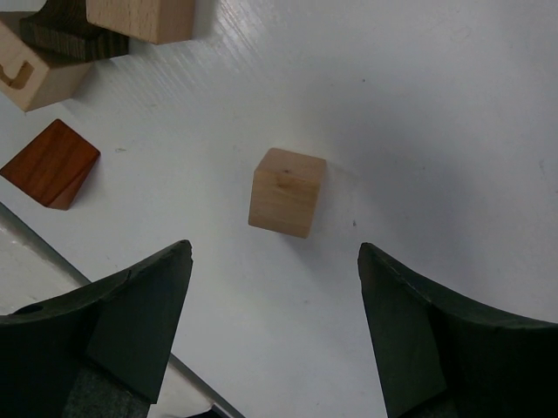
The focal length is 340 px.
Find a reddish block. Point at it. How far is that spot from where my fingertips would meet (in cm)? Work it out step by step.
Where the fingertips would meet: pixel (273, 250), depth ≈ 14.9 cm
Reddish block: pixel (50, 165), depth ≈ 18.7 cm
Forward = object depth - fingertip depth = 18.7 - 14.9 = 3.8 cm
Right of the fingertips ≈ -12.5 cm
Down from the fingertips ≈ -4.2 cm
Straight-line distance = sqrt(forward^2 + right^2 + down^2) = sqrt(3.8^2 + (-12.5)^2 + (-4.2)^2) = 13.7 cm
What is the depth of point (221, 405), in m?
0.309
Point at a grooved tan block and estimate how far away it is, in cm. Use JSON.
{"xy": [35, 74], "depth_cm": 14.8}
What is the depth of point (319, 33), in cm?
14.5
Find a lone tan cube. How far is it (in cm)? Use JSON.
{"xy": [288, 192], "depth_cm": 15.2}
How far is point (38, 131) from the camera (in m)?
0.197
